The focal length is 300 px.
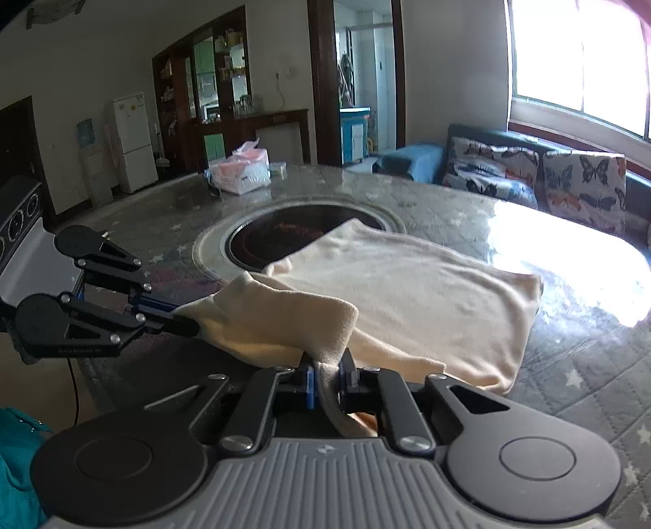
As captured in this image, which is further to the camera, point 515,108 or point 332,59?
point 332,59

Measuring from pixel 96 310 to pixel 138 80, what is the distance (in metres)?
5.075

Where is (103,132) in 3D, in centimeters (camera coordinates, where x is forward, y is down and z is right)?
(308.1, -216.8, -321.5)

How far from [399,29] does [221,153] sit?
2.703 m

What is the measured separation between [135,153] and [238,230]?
13.477 ft

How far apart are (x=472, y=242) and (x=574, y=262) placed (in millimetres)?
176

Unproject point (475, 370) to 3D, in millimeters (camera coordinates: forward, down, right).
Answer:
(205, 68, 114)

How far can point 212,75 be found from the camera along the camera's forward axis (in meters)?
3.596

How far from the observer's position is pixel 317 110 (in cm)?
240.5

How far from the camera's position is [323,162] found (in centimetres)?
272.9

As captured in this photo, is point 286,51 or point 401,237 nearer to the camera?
point 401,237

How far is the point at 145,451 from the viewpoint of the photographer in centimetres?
4.6

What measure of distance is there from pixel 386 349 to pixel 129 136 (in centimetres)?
444.5

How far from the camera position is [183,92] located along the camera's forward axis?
3419mm

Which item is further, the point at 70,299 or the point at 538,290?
the point at 538,290

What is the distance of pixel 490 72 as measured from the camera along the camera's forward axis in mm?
1453

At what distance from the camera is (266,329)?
0.540 feet

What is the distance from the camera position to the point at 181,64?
10.379 ft

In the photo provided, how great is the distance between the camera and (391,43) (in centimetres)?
330.7

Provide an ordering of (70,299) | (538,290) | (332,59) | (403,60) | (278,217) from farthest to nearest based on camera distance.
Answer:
(332,59) > (403,60) > (278,217) > (538,290) > (70,299)

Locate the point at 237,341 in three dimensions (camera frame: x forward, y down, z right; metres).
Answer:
(0.180, 0.037, -0.055)

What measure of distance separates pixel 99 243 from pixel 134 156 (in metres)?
4.270

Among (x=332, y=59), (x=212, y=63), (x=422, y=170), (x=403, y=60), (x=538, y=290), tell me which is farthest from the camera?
(x=212, y=63)
